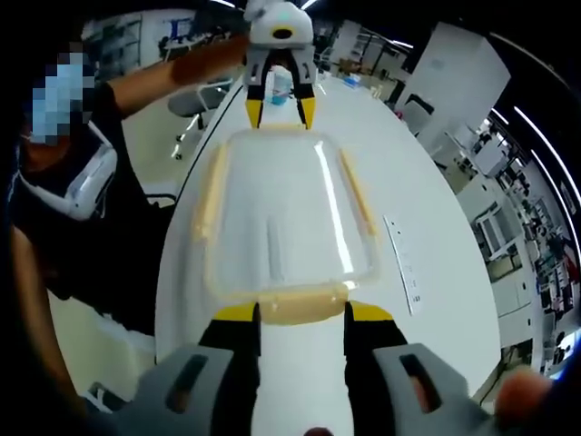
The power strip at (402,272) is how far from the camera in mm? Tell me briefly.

About 444 mm.

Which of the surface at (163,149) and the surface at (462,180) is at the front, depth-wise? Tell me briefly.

Closer: the surface at (163,149)

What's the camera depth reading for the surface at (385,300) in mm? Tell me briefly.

Looks like 392 mm.

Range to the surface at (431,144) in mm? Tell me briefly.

2212 mm.

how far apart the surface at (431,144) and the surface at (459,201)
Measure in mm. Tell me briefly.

Estimated: 1026 mm.

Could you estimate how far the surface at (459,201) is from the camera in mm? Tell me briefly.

The depth is 1721 mm.

